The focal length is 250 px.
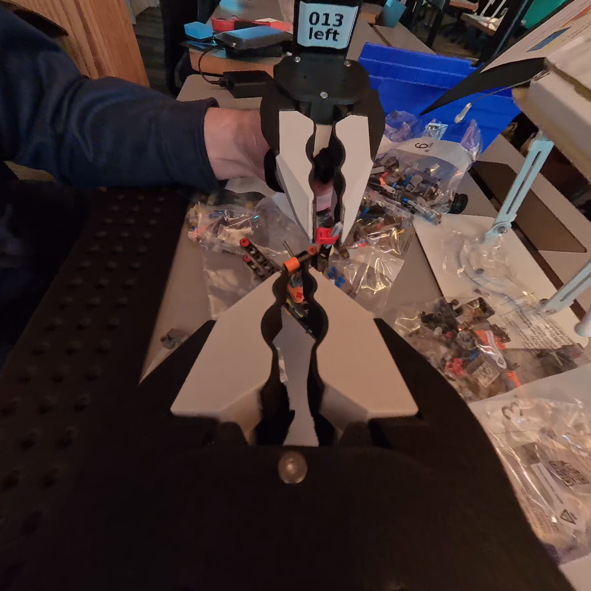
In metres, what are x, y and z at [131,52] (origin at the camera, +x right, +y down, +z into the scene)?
(-0.374, -0.554, 0.566)

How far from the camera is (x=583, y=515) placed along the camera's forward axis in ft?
0.576

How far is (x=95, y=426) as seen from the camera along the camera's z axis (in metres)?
0.176

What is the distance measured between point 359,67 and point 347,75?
14 millimetres

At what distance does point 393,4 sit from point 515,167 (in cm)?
110.4

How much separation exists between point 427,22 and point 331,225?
224.78 inches

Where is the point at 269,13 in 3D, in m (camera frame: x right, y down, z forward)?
(-0.094, -1.015, 0.892)

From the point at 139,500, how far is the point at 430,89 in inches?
24.18

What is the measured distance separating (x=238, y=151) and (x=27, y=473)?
0.321 metres

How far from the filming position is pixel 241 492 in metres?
0.046

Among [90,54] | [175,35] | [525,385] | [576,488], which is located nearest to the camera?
[576,488]

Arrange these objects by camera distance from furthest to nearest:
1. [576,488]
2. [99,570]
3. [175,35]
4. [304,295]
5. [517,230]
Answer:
1. [175,35]
2. [517,230]
3. [576,488]
4. [304,295]
5. [99,570]

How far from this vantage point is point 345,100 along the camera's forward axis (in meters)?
0.185

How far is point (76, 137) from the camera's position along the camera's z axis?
271mm

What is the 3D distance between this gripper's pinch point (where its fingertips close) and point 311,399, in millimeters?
123

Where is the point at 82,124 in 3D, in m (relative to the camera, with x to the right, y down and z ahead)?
(-0.231, -0.185, 0.269)

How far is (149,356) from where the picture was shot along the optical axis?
0.227 m

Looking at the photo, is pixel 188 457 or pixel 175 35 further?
pixel 175 35

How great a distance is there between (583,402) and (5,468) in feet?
1.471

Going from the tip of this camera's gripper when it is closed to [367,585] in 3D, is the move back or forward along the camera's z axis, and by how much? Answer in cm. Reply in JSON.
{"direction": "back", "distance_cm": 11.6}

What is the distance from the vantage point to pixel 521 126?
204.9cm

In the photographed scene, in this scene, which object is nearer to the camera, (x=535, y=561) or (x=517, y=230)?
(x=535, y=561)

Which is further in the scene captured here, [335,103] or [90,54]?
[90,54]

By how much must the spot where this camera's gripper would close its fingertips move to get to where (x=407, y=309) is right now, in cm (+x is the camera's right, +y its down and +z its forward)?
(12.7, 3.1, 13.2)

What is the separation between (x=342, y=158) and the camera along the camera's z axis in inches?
6.98

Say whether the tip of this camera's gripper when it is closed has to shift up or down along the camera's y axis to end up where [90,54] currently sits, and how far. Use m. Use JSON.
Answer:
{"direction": "up", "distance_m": 0.454}

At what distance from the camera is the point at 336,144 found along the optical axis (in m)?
0.181
